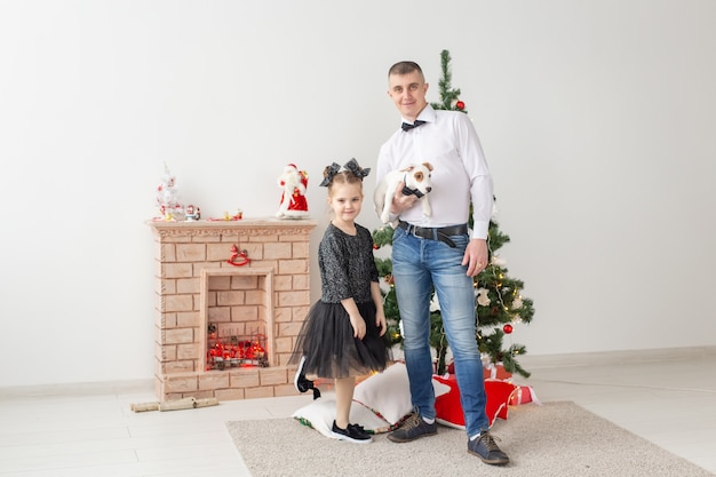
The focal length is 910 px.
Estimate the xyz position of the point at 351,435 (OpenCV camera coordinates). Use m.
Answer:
(-0.03, 0.79, 3.65)

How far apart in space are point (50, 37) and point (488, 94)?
2.33 metres

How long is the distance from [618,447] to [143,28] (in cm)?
299

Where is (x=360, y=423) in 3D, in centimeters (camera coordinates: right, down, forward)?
(1, 77, 377)

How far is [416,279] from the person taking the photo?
3566 millimetres

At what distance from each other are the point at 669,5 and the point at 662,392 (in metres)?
2.33

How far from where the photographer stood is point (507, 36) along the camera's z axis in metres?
5.08

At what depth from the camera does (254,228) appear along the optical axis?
4.54 m

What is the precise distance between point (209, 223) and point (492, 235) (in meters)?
1.37

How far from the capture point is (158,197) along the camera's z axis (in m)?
4.52

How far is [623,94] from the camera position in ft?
17.3

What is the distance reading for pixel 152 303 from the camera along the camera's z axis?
4652 mm

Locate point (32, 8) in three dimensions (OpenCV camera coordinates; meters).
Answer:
(-1.59, -1.12, 4.41)

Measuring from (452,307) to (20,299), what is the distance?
7.43 feet

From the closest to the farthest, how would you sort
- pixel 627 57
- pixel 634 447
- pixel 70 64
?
pixel 634 447
pixel 70 64
pixel 627 57

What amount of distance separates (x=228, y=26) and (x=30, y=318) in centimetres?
178

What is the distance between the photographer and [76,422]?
13.2 ft

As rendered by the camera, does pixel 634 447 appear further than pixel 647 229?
No

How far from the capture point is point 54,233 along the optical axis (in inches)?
177

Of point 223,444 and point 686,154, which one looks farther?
point 686,154

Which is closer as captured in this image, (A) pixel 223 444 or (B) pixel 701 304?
(A) pixel 223 444

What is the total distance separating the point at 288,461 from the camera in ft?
11.1

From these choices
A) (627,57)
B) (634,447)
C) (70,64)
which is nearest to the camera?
(634,447)
